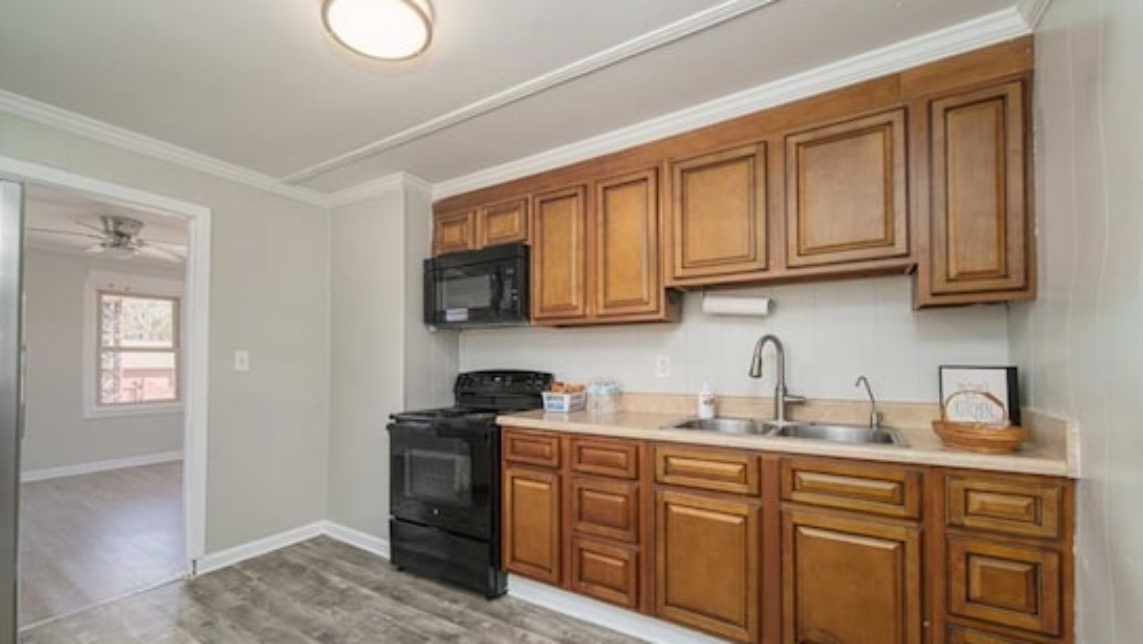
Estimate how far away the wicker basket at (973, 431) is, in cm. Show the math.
Endpoints: (933, 420), (1026, 434)
Real size ≈ 30.7 cm
Apparent size = √((1026 − 933)² + (434 − 420)²) = 94 px
Focal length ≈ 480 px
Depth = focal length × real size / apparent size = 480 × 30.7 / 94 = 156.8 cm
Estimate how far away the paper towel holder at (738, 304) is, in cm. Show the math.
Endpoints: (701, 304), (774, 306)
Real size ≈ 35.5 cm
Apparent size = √((774 − 701)² + (306 − 304)²) = 73 px
Depth = focal length × real size / apparent size = 480 × 35.5 / 73 = 233.4 cm
